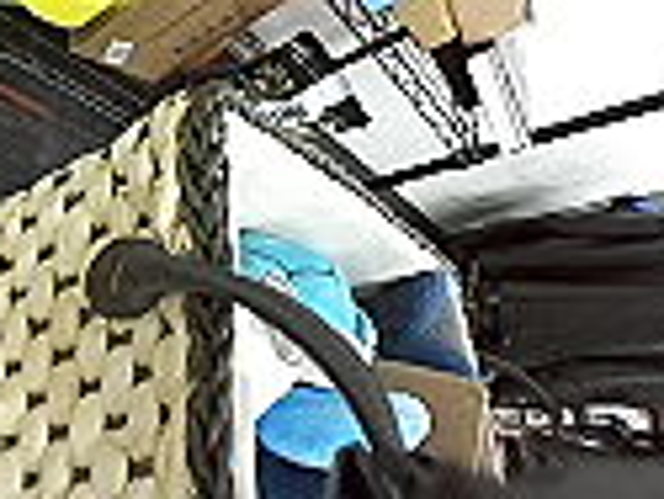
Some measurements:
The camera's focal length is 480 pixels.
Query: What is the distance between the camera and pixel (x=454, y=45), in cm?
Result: I'd say 70.2 cm.
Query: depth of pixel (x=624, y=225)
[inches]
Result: Looks like 58.0 in.
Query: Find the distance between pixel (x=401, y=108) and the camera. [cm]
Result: Somewhere near 138.6 cm.
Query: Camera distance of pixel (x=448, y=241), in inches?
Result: Looks like 87.1 in.
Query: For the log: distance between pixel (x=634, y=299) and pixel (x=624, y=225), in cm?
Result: That's roughly 24.9 cm.
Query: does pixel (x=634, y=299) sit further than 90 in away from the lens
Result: No.
